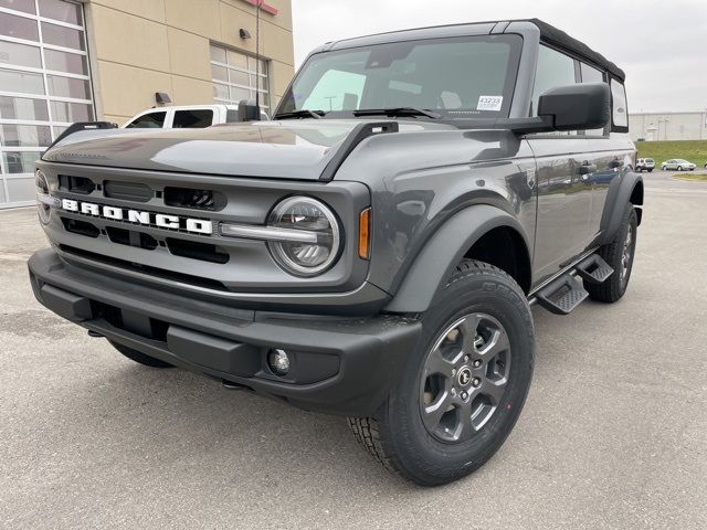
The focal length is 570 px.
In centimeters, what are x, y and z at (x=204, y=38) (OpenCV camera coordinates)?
(-410, -626, 1561)

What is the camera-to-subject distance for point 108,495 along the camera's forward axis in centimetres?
214

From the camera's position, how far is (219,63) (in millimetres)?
16609

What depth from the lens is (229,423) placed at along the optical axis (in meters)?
2.69

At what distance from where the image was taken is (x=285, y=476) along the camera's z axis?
2279 millimetres

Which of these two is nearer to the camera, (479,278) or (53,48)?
(479,278)

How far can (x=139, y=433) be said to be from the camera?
261cm

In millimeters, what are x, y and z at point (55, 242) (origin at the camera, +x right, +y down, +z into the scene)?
(-1336, -102, 2541)

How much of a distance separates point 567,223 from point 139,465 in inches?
98.2

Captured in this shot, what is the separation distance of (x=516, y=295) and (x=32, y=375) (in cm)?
273

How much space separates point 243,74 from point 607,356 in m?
16.5

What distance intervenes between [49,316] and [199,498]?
9.53ft

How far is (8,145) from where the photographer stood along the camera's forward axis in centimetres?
1143

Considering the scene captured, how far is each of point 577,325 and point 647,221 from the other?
307 inches

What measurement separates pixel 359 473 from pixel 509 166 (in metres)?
1.45

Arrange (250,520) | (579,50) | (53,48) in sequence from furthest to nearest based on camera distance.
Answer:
(53,48) > (579,50) > (250,520)

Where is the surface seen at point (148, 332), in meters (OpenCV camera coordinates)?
(-0.75, 0.25, 2.08)

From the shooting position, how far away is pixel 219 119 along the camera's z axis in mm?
8609

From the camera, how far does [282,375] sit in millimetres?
1786

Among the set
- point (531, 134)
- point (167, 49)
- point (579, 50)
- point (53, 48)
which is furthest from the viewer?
point (167, 49)

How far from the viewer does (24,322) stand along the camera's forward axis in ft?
13.8

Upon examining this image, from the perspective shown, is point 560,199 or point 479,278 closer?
point 479,278

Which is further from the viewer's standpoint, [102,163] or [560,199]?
[560,199]
